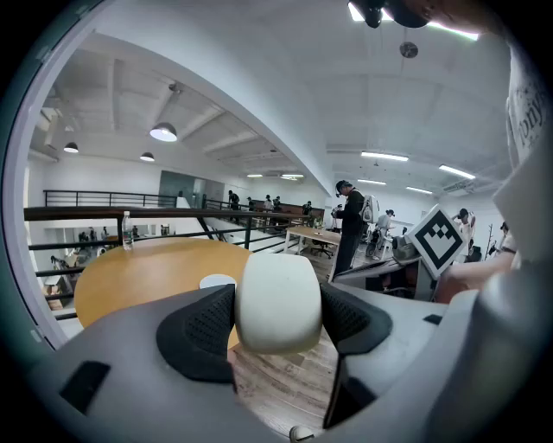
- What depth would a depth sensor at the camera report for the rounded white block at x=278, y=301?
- Approximately 0.07 m.
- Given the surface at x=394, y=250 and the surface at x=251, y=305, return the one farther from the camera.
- The surface at x=394, y=250.
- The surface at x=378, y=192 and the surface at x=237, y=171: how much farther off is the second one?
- Approximately 1.95 m.
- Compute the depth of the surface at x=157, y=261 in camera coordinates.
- Approximately 0.52 m.
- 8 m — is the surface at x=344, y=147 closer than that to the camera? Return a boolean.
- True
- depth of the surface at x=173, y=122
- Approximately 3.27 m.
